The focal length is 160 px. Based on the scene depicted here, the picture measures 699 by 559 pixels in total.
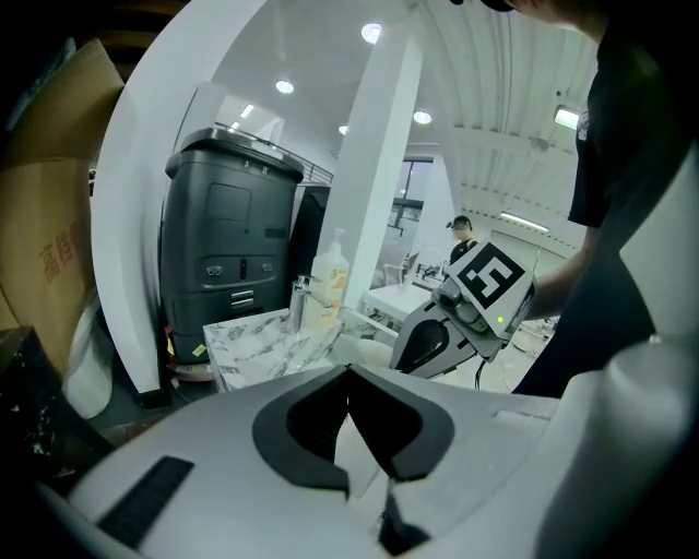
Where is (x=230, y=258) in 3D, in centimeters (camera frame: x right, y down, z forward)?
(-45.3, -8.2, 55.1)

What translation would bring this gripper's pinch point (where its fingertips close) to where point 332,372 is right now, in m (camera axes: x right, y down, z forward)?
(-0.019, 0.006, -0.014)

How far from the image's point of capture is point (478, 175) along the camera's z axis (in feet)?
7.444

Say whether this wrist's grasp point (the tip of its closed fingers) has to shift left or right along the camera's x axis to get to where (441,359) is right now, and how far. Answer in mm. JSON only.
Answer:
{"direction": "right", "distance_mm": 95}

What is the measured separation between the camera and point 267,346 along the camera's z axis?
365 mm

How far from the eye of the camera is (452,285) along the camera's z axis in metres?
0.167

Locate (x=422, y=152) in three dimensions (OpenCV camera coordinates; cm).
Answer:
(232.3, -407.8, 424.2)

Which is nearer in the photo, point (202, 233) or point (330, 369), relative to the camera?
point (330, 369)

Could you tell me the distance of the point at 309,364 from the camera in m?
0.499

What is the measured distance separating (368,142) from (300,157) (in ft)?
18.497

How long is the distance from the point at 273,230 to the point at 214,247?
258 millimetres

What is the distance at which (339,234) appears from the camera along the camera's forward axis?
460 mm

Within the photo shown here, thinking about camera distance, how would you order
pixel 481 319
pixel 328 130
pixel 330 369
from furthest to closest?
pixel 328 130 > pixel 481 319 > pixel 330 369

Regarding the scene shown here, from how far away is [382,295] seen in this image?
91.2 centimetres

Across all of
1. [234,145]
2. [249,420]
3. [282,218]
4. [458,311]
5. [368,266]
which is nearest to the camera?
[249,420]

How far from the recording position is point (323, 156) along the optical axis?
497.5 centimetres

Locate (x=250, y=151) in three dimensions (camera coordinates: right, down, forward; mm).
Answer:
(-338, -442, 430)

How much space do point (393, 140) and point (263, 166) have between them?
56.6 cm

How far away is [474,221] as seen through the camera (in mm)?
4208

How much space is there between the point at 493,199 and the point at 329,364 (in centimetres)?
436.8

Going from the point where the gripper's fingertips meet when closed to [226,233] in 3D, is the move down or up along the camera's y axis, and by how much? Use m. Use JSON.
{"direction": "up", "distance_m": 0.223}

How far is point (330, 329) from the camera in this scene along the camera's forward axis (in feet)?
1.736

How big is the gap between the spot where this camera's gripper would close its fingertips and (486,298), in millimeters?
128

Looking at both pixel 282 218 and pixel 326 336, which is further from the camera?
pixel 282 218

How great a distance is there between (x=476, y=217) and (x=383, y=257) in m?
4.517

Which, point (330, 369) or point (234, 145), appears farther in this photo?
point (234, 145)

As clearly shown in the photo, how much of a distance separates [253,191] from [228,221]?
0.149 meters
